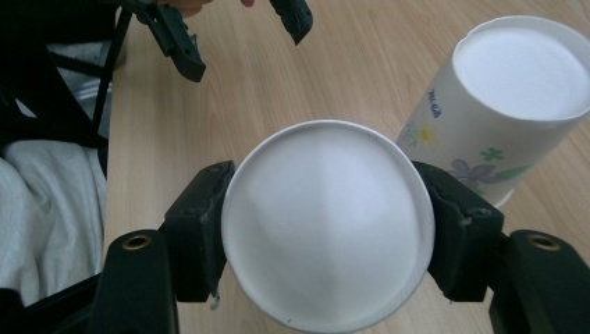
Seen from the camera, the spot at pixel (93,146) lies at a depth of 0.43 m.
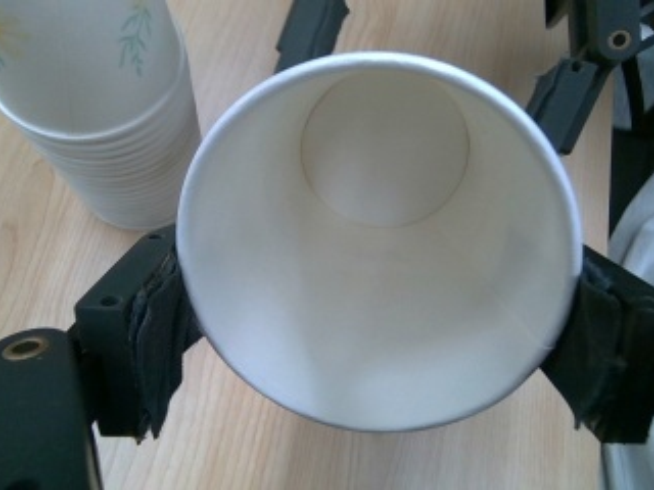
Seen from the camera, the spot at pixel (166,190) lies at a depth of 0.21 m.
